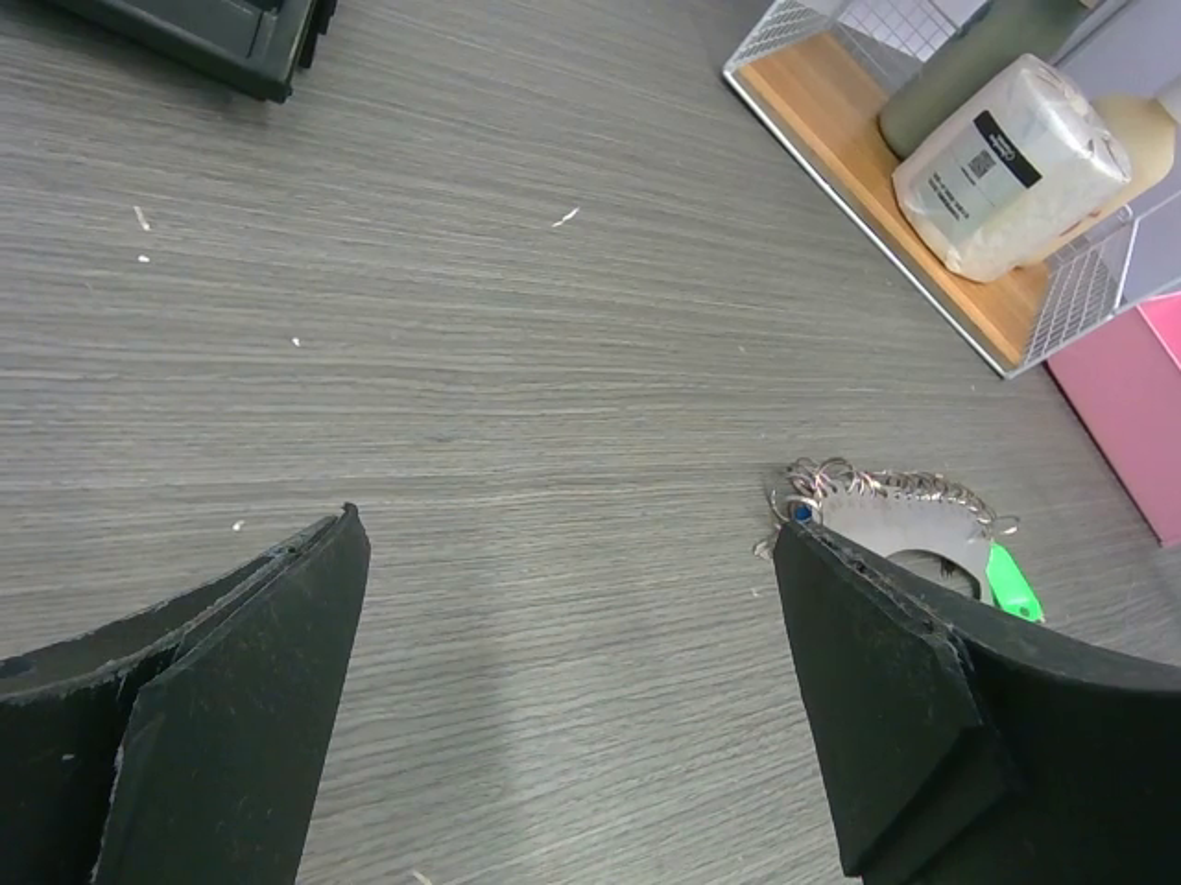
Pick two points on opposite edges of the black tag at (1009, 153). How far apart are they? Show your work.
Real size ≈ 5.9 cm
Edge pixels: (978, 115), (1033, 182)
Size in the image = √((1033 − 978)² + (182 − 115)²) = 87 px
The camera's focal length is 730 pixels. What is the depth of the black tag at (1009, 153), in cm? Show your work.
Depth = focal length × real size / size in the image = 730 × 5.9 / 87 = 49.5 cm
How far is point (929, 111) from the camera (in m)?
0.542
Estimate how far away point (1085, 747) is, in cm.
6.0
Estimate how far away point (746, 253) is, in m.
0.427
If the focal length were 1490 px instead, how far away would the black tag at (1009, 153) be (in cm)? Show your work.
Depth = focal length × real size / size in the image = 1490 × 5.9 / 87 = 101.0 cm
